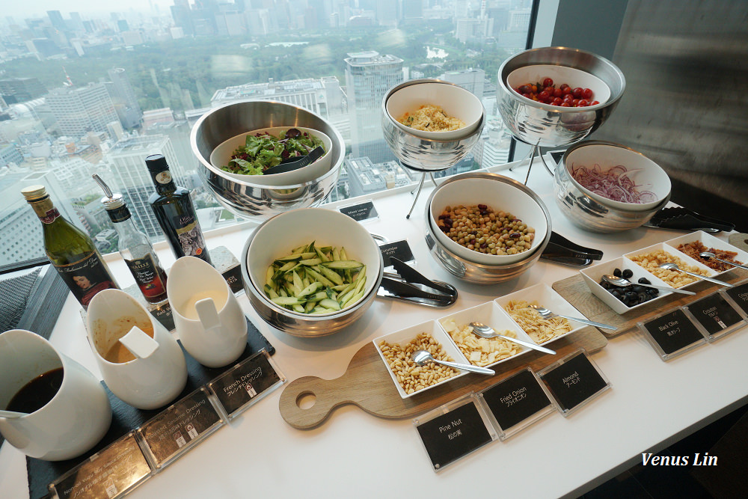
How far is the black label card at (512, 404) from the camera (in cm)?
80.3
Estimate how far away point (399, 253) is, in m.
1.21
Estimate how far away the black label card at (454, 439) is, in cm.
75.4
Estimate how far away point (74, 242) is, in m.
0.88
